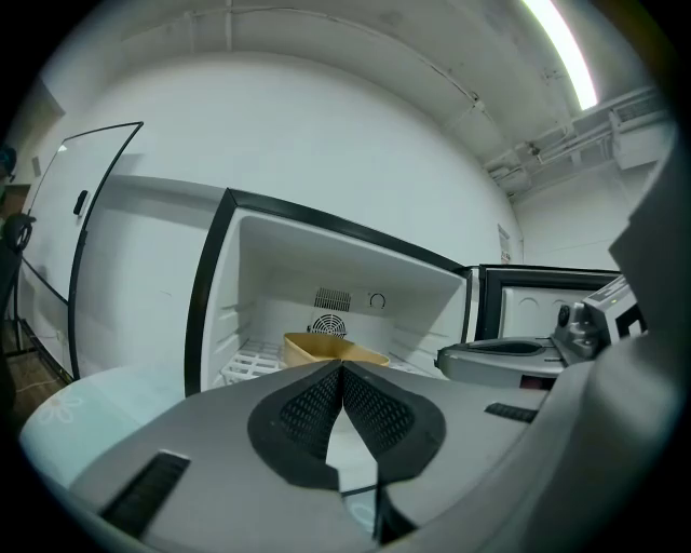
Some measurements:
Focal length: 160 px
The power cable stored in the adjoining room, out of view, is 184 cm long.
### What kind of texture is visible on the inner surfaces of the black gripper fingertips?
A perforated, grid-like texture

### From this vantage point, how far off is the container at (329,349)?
Around 29.2 centimeters.

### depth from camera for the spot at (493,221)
Around 140.6 centimeters.

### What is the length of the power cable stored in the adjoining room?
184 cm

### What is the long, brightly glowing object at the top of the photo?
It is a ceiling light.

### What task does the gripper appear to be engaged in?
Handling an item at an open refrigerator

